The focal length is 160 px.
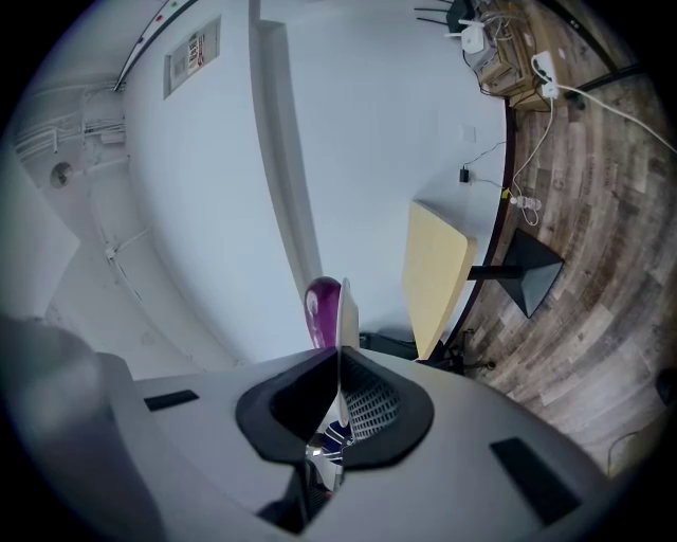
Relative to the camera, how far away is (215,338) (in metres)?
1.91

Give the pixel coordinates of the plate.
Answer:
(346, 306)

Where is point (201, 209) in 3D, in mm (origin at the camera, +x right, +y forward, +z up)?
(-955, 864, 420)

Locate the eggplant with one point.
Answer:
(323, 306)

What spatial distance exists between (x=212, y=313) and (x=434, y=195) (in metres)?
2.38

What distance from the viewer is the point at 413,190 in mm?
827

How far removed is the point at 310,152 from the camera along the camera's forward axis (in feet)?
2.58

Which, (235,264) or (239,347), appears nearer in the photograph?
(235,264)

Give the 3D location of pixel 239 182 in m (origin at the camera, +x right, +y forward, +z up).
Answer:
(-0.570, 0.759, 0.497)

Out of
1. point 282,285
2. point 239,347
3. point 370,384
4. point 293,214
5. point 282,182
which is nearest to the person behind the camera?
point 370,384

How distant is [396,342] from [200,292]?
6.509 feet

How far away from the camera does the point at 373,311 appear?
4.559ft

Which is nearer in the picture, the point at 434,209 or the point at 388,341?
the point at 434,209

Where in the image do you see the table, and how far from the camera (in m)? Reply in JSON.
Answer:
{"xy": [439, 270], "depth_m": 0.512}

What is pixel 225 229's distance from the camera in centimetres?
93.0

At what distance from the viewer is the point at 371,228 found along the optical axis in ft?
3.25

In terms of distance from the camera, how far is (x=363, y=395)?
0.256 ft

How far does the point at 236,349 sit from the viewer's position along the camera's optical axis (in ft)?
6.48

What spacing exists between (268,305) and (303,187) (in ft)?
3.19

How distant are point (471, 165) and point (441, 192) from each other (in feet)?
0.84
